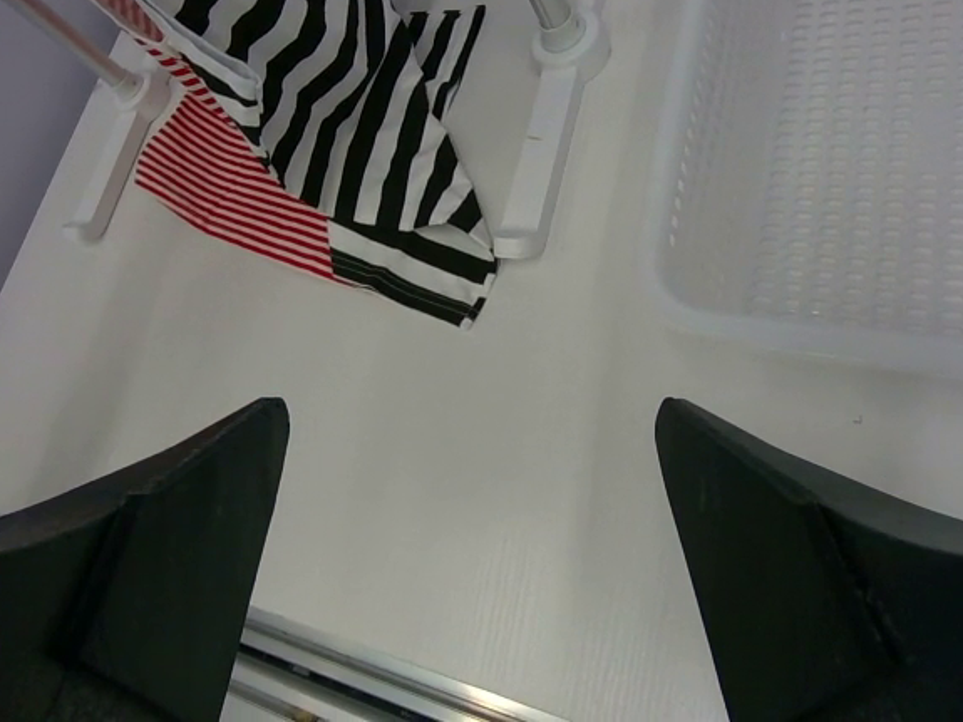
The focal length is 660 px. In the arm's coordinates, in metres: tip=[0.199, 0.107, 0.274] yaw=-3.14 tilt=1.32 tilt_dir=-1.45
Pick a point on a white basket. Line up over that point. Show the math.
White basket: pixel (829, 203)
Going straight down, the gripper lands at: (672, 535)
Offset right in the picture: about 0.118 m
Offset up in the picture: about 0.187 m
Picture right, in the arm's axes = (cos(yaw), sin(yaw)) = (cos(-3.14), sin(-3.14)) = (-1.000, -0.002)
Picture up, in the arm's axes = (-sin(yaw), cos(yaw)) = (0.002, -1.000)
Move = offset right * picture right + offset up * picture up = 0.118 * (-1.000, -0.002) + 0.187 * (0.002, -1.000) = (-0.118, -0.187) m
Target = tip + move = (0.199, 0.107) + (-0.118, -0.187) = (0.081, -0.080) m
Distance to move = sqrt((-0.118)^2 + (-0.187)^2) = 0.221 m
Lined up before the move (within 0.02 m)? 0.221 >= 0.02, so no
